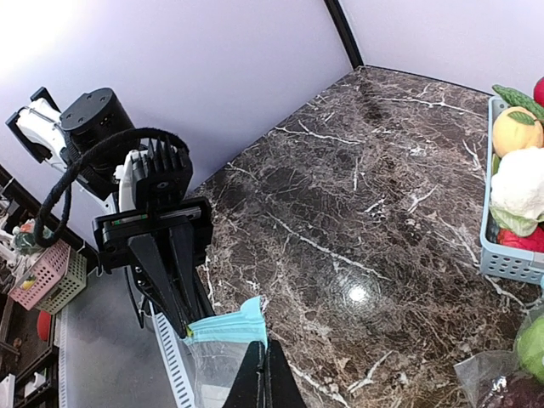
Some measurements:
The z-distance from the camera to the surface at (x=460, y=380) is 23.0 cm.
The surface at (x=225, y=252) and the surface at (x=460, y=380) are 44.4 cm apart.
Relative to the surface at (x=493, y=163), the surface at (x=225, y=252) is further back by 26.2 cm.
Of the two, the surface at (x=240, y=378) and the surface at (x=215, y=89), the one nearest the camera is the surface at (x=240, y=378).
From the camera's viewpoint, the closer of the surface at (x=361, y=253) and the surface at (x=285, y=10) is the surface at (x=361, y=253).
